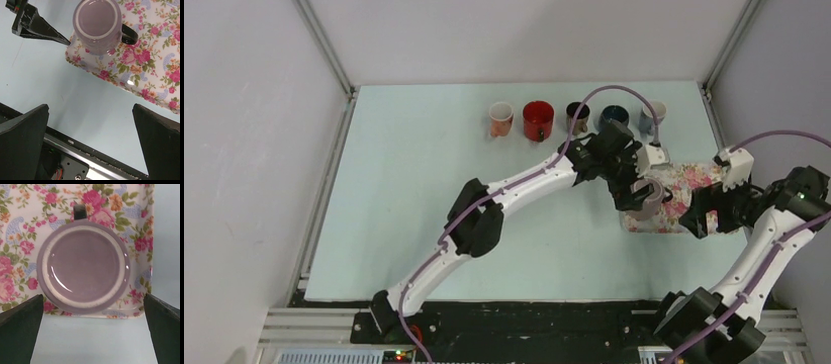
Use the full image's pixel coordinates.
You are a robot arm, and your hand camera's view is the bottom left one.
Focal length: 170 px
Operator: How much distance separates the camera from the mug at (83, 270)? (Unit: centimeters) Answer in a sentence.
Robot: The mug at (83, 270) lies at roughly 14.8 centimeters from the camera.
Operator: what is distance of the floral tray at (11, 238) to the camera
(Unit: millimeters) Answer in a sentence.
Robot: The camera sees the floral tray at (11, 238) at a depth of 234 millimeters.
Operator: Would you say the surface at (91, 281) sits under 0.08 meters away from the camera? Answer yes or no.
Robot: No
